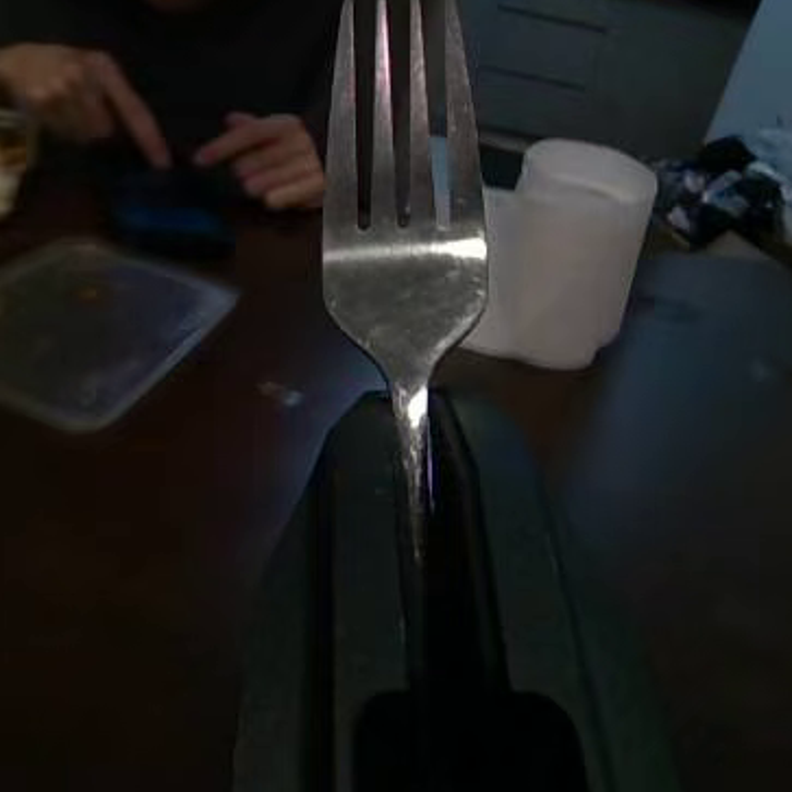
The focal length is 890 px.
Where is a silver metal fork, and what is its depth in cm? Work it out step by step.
Position in the image: (404, 267)
Edges: (324, 285), (485, 285)
Span in pixels = 485 − 324 = 161 px
True span ≈ 2.2 cm
Distance from the camera = focal length × true span ÷ span in pixels = 890 × 2.2 ÷ 161 = 12.2 cm
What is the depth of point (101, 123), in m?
0.634
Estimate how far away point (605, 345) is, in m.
0.541
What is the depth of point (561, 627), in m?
0.069
